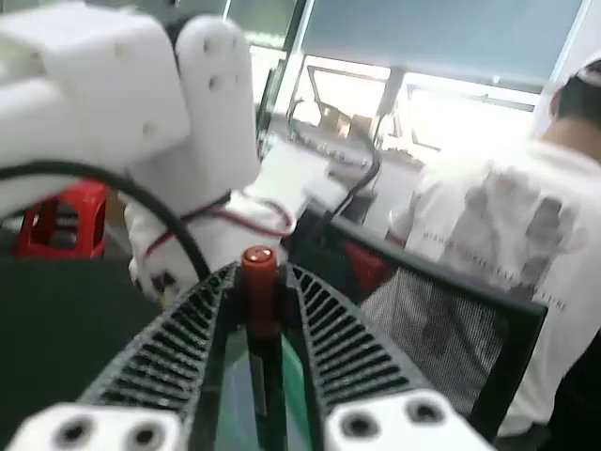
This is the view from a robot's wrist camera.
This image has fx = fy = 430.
<question>Let me know the depth of the red-capped pen at (258, 282). Measure in cm. Reply in plain English.</question>
<answer>The camera is 12.9 centimetres from the red-capped pen at (258, 282).</answer>
<question>Please tell me the depth of the point at (252, 317) as seen from the camera. Measure in cm. Reply in plain English.</question>
<answer>About 13.4 centimetres.</answer>
<question>Report the depth difference of the point at (515, 265) with respect to the point at (185, 313). Measure in cm. Reply in plain English.</question>
<answer>Roughly 52.8 centimetres farther from the camera.</answer>
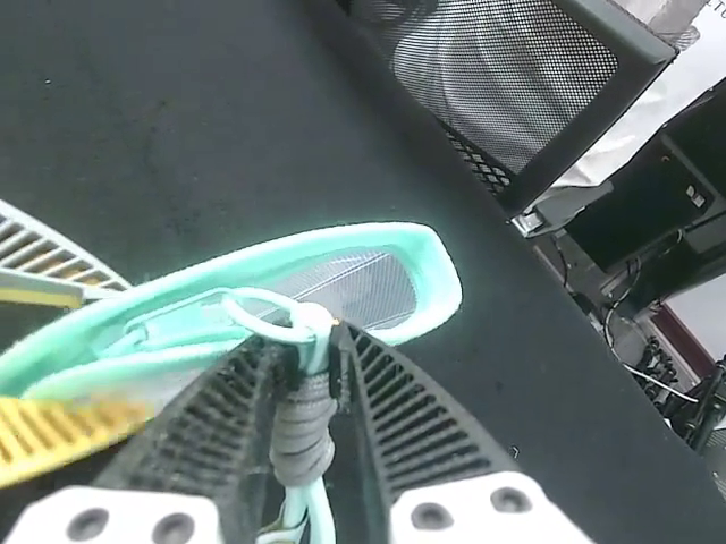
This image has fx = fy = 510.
<question>Let me know the depth of the point at (362, 135). Measure in cm. Reply in plain English.</question>
<answer>The camera is 48.2 centimetres from the point at (362, 135).</answer>
<question>Please tell me the depth of the point at (34, 161) as seen from the camera. Measure in cm. Reply in plain English.</question>
<answer>About 35.1 centimetres.</answer>
<question>Report the depth difference of the point at (700, 462) with respect to the point at (466, 490). Measure in cm. Reply in plain English.</question>
<answer>Roughly 36.1 centimetres farther from the camera.</answer>
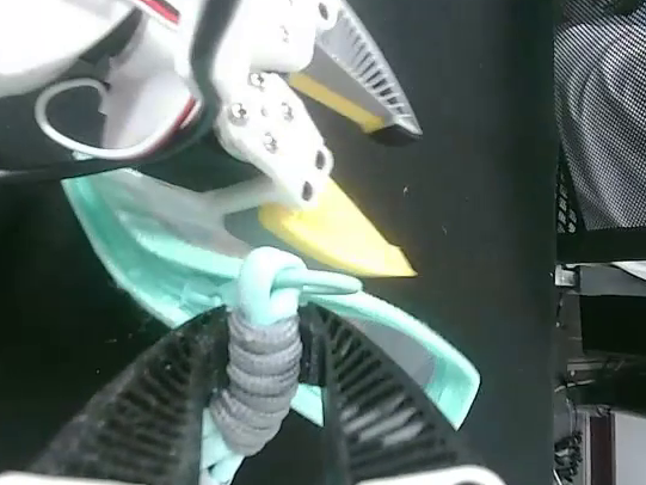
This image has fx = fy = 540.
<question>Let me know the depth of the point at (342, 96). Measure in cm. Reply in plain English.</question>
<answer>The camera is 19.8 centimetres from the point at (342, 96).</answer>
<question>Please tell me the depth of the point at (325, 31) as seen from the camera. Measure in cm. Reply in plain English.</question>
<answer>About 17.5 centimetres.</answer>
<question>Report the depth difference of the point at (274, 67) with respect to the point at (211, 324). Measure in cm. Reply in plain English.</question>
<answer>Roughly 2.1 centimetres farther from the camera.</answer>
